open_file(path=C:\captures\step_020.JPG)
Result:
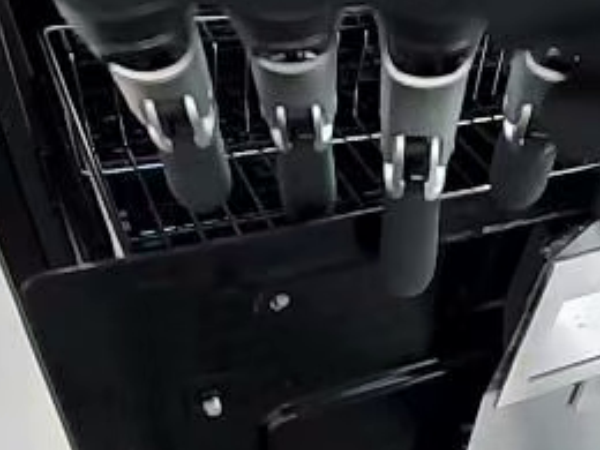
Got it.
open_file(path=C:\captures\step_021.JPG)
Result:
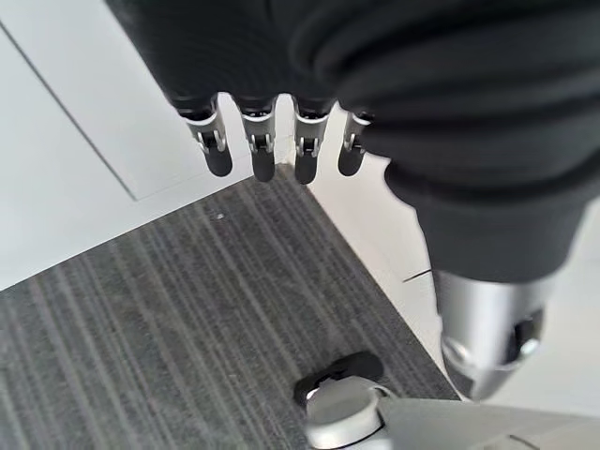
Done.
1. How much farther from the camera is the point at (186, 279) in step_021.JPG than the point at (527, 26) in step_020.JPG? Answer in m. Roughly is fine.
0.57 m
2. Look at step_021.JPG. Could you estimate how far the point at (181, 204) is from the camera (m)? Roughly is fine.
0.69 m
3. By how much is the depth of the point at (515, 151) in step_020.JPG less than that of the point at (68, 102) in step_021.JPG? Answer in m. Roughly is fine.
0.22 m
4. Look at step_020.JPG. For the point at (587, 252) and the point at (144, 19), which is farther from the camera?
the point at (587, 252)
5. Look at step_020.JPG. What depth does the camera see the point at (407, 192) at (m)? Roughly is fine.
0.17 m
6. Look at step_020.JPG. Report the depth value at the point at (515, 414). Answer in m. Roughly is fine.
0.26 m
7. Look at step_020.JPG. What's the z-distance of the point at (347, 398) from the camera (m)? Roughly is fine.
0.23 m
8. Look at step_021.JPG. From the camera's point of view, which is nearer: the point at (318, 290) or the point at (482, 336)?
the point at (482, 336)
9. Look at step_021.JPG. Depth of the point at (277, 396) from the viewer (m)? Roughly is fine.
0.59 m
